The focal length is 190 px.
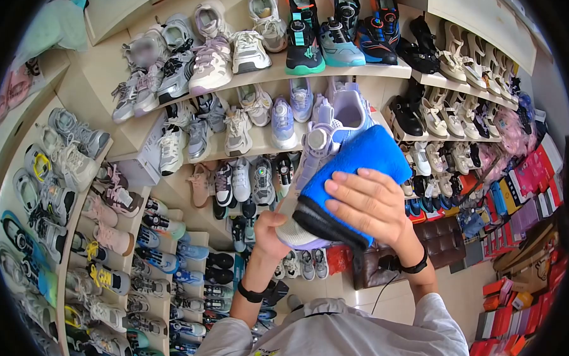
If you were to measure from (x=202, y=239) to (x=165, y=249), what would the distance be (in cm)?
36.9

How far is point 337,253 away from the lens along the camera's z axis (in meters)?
1.408

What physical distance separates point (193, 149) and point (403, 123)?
846mm

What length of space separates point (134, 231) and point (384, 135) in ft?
2.682

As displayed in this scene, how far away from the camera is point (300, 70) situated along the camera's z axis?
0.377 meters

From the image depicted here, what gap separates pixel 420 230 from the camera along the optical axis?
1.204 m

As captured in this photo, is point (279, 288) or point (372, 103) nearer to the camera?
point (279, 288)

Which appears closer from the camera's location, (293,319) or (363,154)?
(363,154)

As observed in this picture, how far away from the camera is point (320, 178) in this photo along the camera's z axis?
0.211m

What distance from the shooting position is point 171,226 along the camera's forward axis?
78.6cm

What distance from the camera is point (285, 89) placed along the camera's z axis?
0.772 m

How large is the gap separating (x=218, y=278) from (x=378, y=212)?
127.2cm

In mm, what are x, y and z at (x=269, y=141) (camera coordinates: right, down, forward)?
(-56, -142, 739)

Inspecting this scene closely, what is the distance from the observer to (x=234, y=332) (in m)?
0.296

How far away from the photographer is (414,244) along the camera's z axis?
27.5cm

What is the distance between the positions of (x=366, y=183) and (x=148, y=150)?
782 millimetres

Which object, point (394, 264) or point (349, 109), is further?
point (394, 264)

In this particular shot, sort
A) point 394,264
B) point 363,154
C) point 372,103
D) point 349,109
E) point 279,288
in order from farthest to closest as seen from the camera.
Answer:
point 372,103, point 279,288, point 394,264, point 349,109, point 363,154

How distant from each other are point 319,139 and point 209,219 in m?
1.100

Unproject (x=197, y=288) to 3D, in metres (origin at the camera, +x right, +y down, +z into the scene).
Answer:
(-0.530, 0.669, 0.953)

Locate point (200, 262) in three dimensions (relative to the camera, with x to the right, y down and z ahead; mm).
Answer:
(-525, 526, 1043)

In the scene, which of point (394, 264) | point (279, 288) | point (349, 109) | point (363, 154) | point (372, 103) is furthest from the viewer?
point (372, 103)

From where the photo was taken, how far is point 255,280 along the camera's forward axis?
349 millimetres
